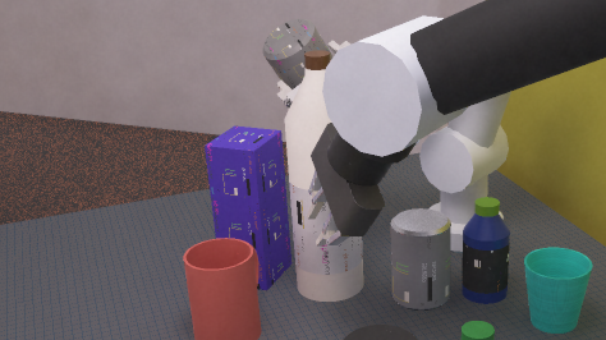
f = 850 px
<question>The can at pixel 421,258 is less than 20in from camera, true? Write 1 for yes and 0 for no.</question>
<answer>0</answer>
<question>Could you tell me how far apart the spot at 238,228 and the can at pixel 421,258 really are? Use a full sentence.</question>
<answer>The spot at 238,228 and the can at pixel 421,258 are 9.5in apart.</answer>
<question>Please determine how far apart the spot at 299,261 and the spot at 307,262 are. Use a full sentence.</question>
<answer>As the crow flies, the spot at 299,261 to the spot at 307,262 is 0.6in.</answer>
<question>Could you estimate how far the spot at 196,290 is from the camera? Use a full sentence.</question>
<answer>Seen from the camera, the spot at 196,290 lies at a depth of 38.0in.</answer>
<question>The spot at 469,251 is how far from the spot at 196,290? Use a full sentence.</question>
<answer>A string stretched from the spot at 196,290 to the spot at 469,251 would measure 13.2in.</answer>
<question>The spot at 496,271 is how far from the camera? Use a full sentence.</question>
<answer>In camera coordinates, the spot at 496,271 has a depth of 40.4in.</answer>
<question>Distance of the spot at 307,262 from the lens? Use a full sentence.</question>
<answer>Relative to the camera, the spot at 307,262 sits at a depth of 41.9in.</answer>
